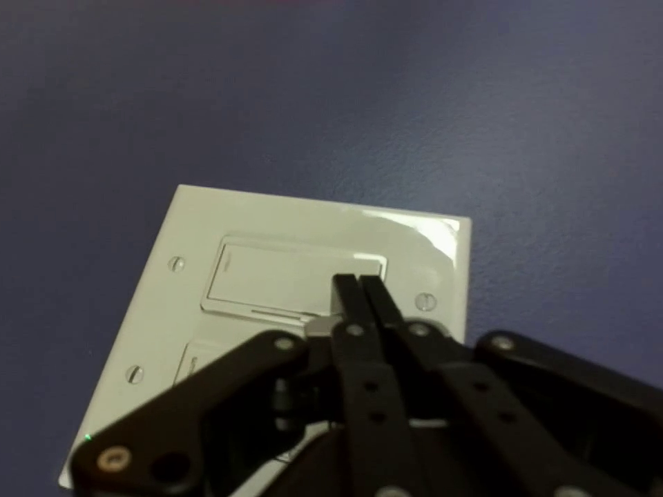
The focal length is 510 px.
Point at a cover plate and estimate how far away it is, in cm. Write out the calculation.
Pixel: (158, 325)
Edge pixels: (123, 318), (470, 222)
Size in the image = √((470 − 123)² + (318 − 222)²) = 360 px
Physical size ≈ 13.8 cm
Depth = focal length × physical size / size in the image = 510 × 13.8 / 360 = 19.6 cm
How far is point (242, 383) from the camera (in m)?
0.104
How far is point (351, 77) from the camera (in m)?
0.248
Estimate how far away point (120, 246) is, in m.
0.217
